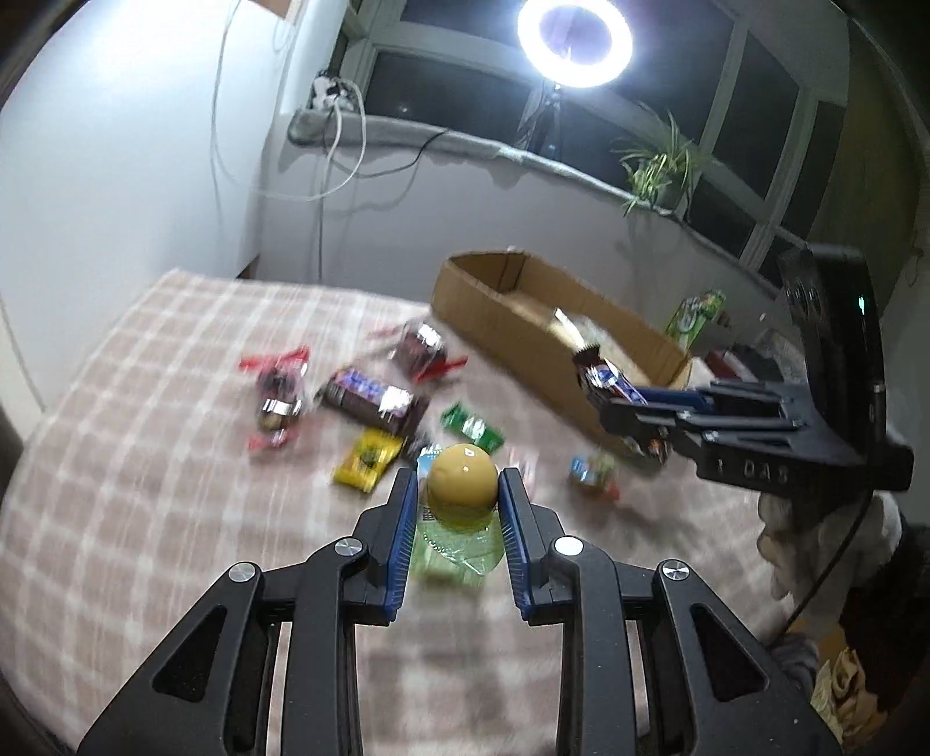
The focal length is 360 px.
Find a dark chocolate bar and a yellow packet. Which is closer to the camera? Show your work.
Dark chocolate bar: at (372, 399), depth ≈ 22.9 cm
Yellow packet: at (365, 459), depth ≈ 20.6 cm
Depths: 20.6 < 22.9
Closer to the camera: yellow packet
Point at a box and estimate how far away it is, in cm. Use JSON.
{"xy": [505, 314], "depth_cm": 29.7}
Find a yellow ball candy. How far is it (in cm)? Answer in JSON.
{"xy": [463, 481], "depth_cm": 10.8}
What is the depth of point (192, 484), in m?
0.16
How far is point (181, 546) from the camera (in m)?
0.13
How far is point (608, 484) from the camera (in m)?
0.24
